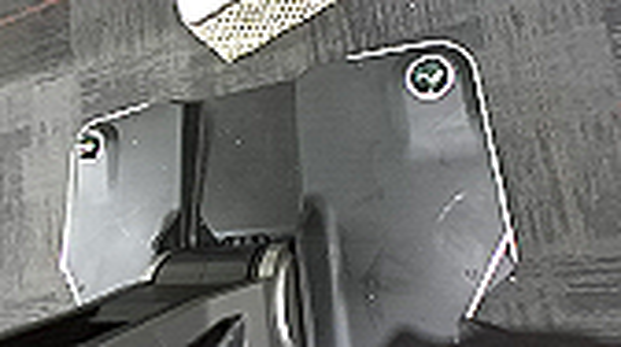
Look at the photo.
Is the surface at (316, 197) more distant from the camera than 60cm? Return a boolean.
false
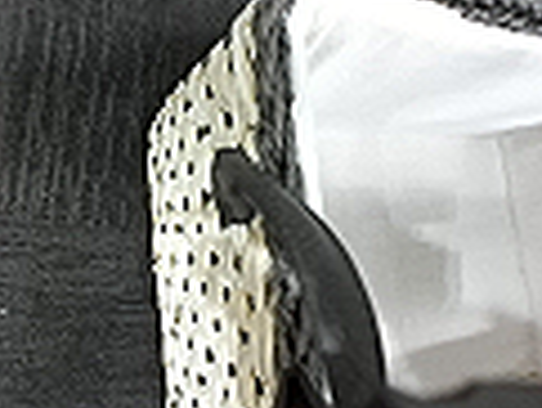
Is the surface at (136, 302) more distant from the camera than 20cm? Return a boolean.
true
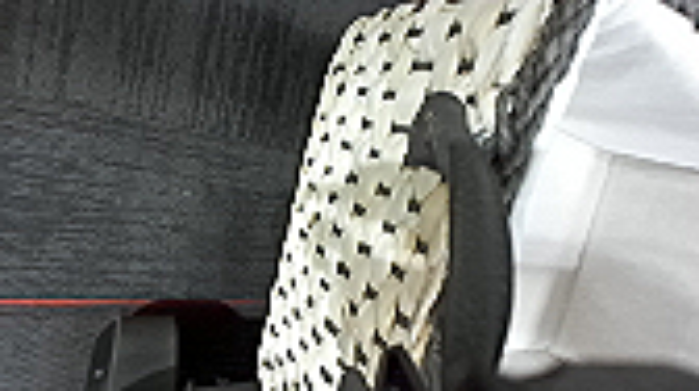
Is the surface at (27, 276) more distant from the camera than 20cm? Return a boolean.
true
